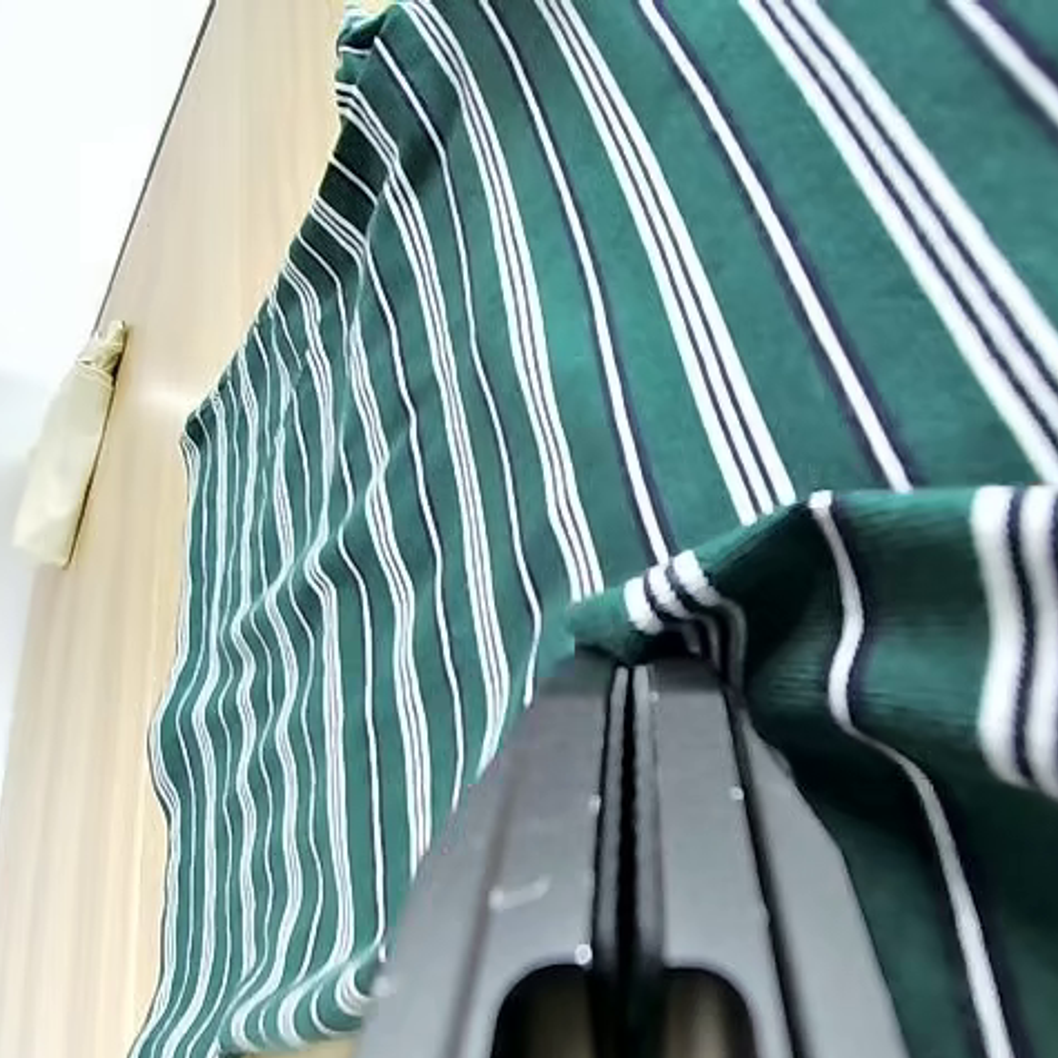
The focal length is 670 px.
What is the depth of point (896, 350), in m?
0.102
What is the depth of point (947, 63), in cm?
10.3
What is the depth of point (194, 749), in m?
0.291
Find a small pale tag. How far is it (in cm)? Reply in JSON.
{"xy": [65, 446], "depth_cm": 59.4}
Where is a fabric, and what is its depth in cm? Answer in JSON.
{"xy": [789, 557], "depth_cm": 7.4}
